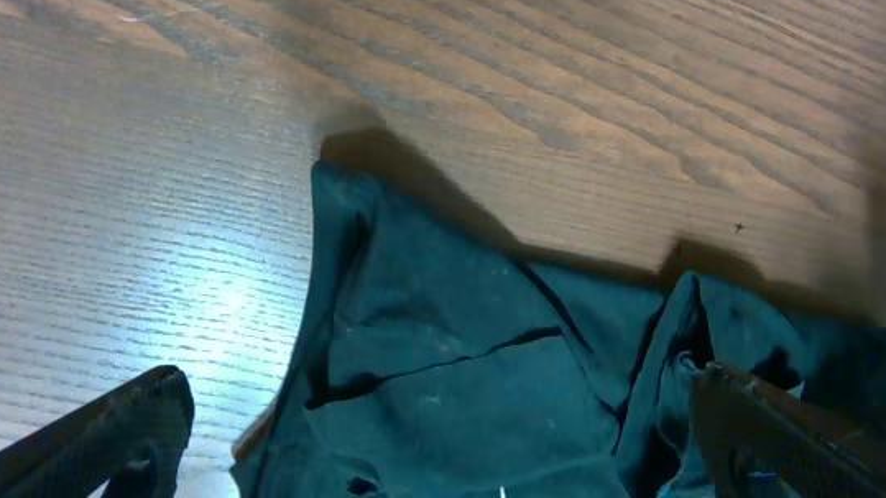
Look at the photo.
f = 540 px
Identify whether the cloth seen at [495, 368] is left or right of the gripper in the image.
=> right
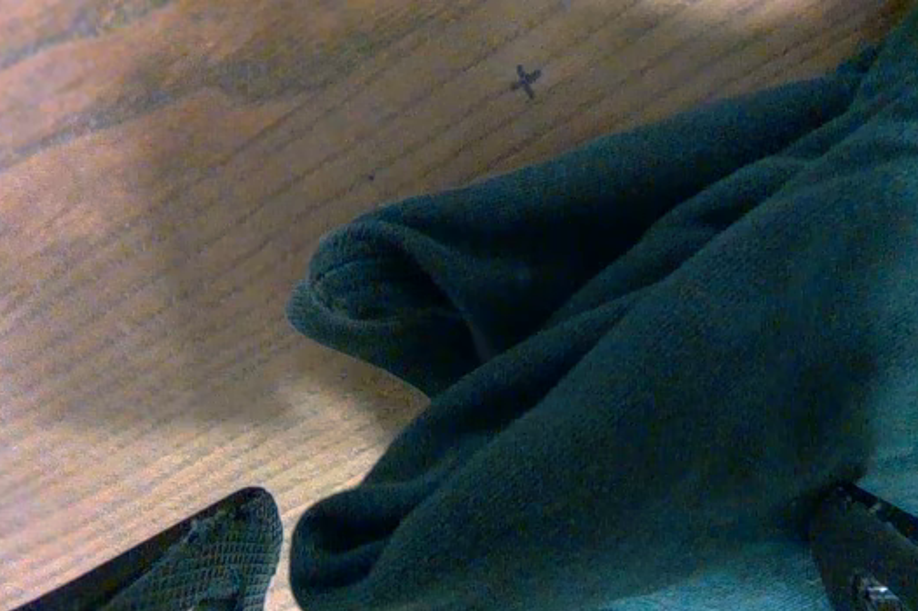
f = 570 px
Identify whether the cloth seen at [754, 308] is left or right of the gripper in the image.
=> right
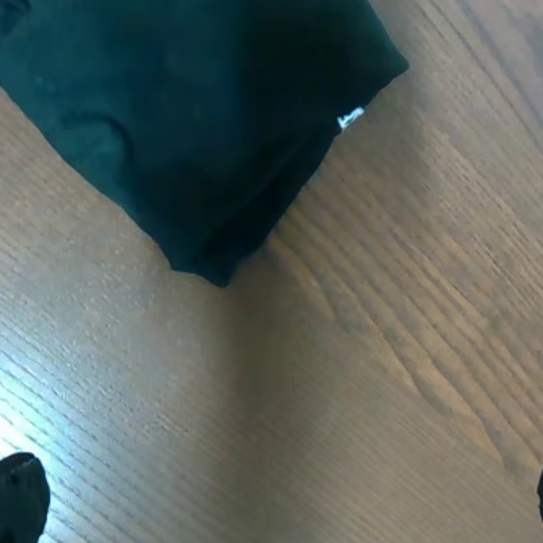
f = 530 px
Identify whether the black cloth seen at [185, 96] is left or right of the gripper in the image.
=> left
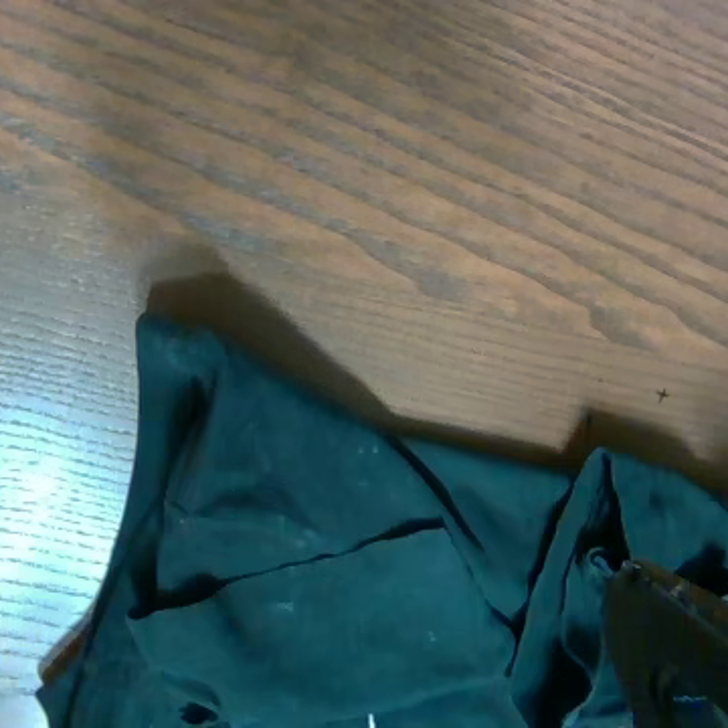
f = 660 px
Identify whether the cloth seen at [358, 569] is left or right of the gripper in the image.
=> right
